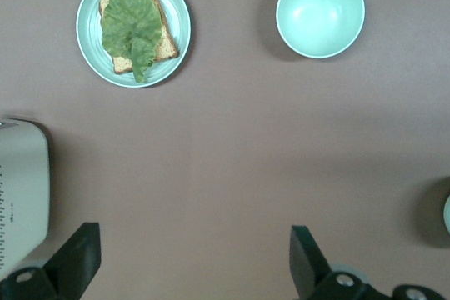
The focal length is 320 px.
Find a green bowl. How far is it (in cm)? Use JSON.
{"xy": [322, 5], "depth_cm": 53.1}
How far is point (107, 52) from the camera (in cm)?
56.8
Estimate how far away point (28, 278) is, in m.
0.104
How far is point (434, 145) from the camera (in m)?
0.565
